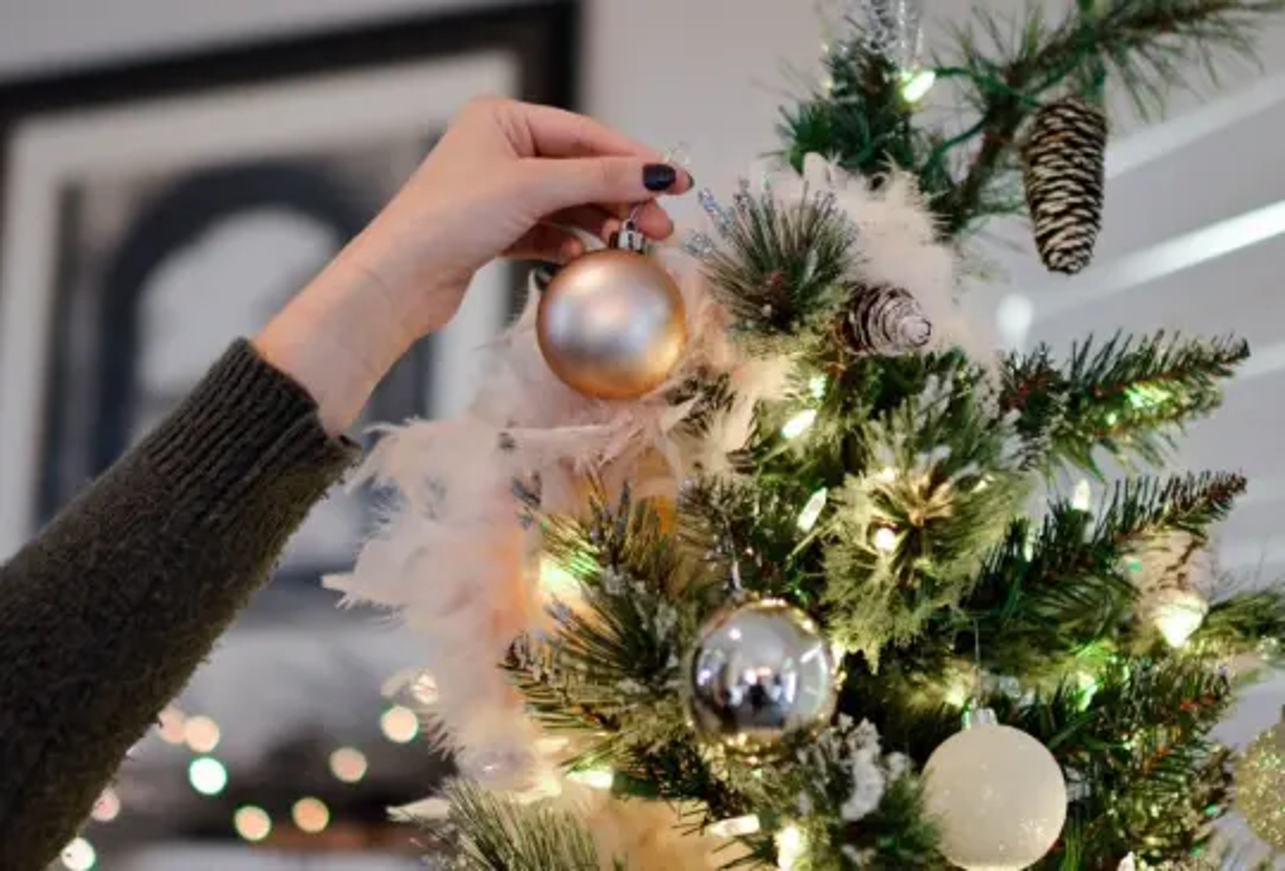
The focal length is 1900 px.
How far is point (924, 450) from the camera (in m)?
0.707
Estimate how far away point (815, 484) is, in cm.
74.5
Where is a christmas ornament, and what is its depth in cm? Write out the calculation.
Location: (1067, 182)
Opposite edges: (1064, 272), (1069, 98)
Size in pixels = √((1069 - 1064)² + (272 - 98)²) = 174 px
True size ≈ 7.3 cm
Depth = focal length × true size / size in pixels = 1900 × 7.3 / 174 = 79.7 cm
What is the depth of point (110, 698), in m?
0.653
